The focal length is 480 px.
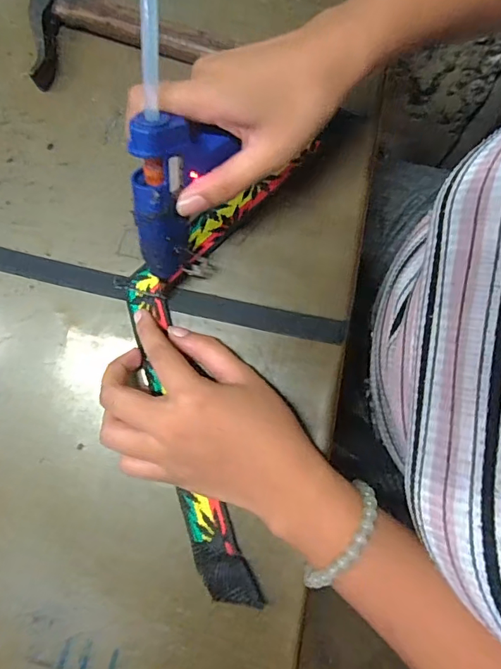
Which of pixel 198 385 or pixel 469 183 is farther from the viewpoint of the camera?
pixel 198 385

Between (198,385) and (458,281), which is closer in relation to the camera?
(458,281)

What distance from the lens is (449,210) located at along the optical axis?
0.22 meters

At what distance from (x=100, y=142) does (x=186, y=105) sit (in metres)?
0.14

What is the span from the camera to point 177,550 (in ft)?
1.03

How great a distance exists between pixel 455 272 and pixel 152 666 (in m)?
0.28

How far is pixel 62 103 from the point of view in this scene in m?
0.35

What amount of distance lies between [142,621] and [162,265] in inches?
8.38

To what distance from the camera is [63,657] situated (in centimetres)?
30.6

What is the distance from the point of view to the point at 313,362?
0.32m

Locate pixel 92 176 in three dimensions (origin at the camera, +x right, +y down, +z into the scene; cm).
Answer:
(-11.7, -11.9, 34.1)

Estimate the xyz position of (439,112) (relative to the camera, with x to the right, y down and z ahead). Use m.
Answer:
(0.310, -0.369, 0.738)

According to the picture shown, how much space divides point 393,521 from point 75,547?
0.632 feet

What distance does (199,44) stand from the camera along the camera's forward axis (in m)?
0.34

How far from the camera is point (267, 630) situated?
30.5 centimetres

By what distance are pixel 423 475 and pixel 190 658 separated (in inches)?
7.44

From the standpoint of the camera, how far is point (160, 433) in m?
0.28

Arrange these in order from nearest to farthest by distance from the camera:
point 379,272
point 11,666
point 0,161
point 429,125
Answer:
point 11,666 < point 0,161 < point 379,272 < point 429,125

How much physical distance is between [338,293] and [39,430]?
0.22 metres

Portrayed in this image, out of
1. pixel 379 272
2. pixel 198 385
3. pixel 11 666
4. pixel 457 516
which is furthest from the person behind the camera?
pixel 379 272

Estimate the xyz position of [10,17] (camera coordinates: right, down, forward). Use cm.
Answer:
(-19.6, -26.1, 36.2)

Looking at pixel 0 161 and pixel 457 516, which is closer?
pixel 457 516

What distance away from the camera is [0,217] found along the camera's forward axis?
338 millimetres
